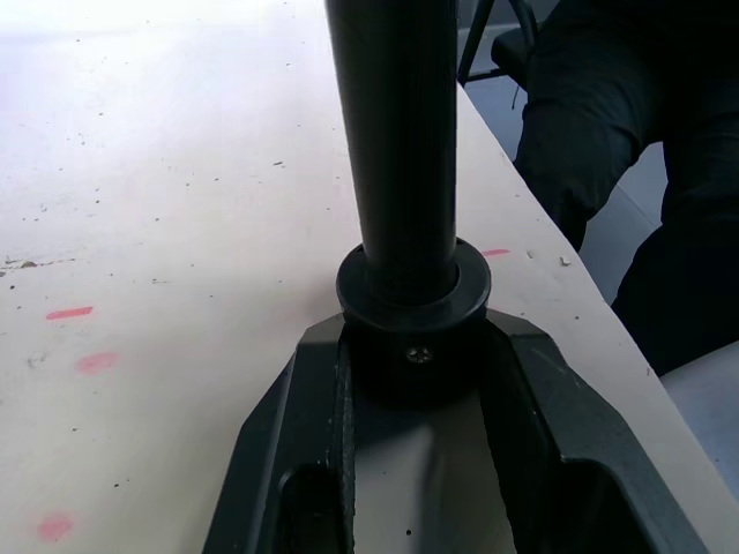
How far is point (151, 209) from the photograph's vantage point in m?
0.14

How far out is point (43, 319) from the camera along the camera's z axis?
0.11 m

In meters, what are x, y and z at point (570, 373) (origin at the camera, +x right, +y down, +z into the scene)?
(0.030, 0.015, 0.068)

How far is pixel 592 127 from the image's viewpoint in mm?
575

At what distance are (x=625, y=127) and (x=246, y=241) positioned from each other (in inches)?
23.94

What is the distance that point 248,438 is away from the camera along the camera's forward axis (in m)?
0.06

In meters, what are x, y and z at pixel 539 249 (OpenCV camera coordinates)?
(0.047, -0.007, 0.126)

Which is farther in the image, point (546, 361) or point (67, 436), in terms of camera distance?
point (67, 436)

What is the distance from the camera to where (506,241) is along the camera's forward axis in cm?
12.8

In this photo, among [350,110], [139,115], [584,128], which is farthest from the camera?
[584,128]

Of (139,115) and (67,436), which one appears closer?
(67,436)

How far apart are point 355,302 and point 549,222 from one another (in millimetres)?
81

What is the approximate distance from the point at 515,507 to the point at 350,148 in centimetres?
6.0

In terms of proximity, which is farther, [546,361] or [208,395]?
[208,395]

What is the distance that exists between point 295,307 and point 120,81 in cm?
16.9

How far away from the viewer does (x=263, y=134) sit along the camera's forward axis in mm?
170

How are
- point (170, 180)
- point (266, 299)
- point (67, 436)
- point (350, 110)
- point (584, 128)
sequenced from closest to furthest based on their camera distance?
point (350, 110)
point (67, 436)
point (266, 299)
point (170, 180)
point (584, 128)

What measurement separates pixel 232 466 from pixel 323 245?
0.246 feet

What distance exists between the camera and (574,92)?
1.952 ft

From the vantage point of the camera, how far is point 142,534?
3.07 inches

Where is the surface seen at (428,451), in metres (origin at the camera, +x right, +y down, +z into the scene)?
(0.012, 0.035, 0.088)

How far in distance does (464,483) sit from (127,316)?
3.45 inches

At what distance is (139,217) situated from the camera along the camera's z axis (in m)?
0.14
